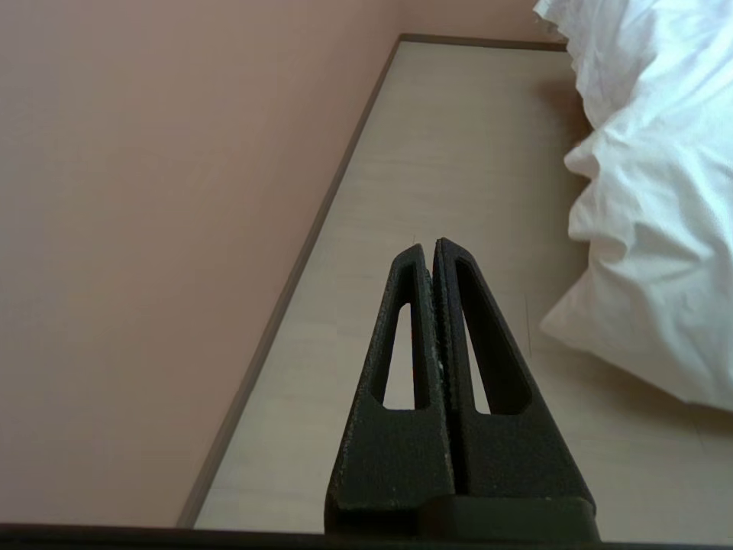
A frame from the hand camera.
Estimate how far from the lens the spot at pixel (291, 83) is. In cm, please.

104.7

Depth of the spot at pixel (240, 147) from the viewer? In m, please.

0.840

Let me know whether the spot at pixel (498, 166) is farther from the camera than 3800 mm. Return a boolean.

False

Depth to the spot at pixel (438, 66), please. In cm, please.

246.3

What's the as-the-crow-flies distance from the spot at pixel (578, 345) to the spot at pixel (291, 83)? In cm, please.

75.8

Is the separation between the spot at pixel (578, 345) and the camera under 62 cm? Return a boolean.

False

